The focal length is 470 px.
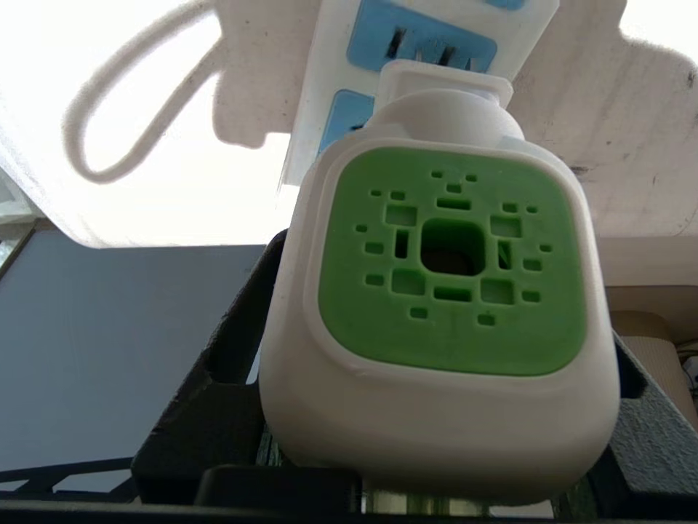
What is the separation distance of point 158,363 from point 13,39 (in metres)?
0.862

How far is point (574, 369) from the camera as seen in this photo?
0.065m

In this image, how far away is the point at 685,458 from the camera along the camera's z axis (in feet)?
0.231

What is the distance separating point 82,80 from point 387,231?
15.5 centimetres

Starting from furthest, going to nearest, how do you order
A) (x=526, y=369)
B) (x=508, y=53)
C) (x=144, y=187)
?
1. (x=144, y=187)
2. (x=508, y=53)
3. (x=526, y=369)

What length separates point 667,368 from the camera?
1063 millimetres

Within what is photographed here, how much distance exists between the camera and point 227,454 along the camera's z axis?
0.074 m

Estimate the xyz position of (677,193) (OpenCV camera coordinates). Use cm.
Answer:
(13.4, -2.8, 18.3)

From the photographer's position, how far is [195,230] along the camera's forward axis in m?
0.233

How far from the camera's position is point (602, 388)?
0.214ft

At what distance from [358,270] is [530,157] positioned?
0.038 m

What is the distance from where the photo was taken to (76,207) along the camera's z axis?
226 mm

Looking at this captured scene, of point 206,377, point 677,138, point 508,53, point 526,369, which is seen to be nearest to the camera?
point 526,369

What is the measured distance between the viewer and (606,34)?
0.456 feet

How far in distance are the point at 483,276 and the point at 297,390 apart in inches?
1.27

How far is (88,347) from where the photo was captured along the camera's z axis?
98.0 cm

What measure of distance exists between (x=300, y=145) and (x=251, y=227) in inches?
2.37

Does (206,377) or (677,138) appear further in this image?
(677,138)

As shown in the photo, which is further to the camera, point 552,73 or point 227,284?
point 227,284

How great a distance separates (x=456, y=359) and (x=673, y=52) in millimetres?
140

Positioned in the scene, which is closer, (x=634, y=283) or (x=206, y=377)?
(x=206, y=377)

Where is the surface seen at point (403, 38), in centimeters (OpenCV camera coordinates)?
(1.6, -6.4, 13.3)

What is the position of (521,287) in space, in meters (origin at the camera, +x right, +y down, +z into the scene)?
(0.026, 0.004, 0.070)
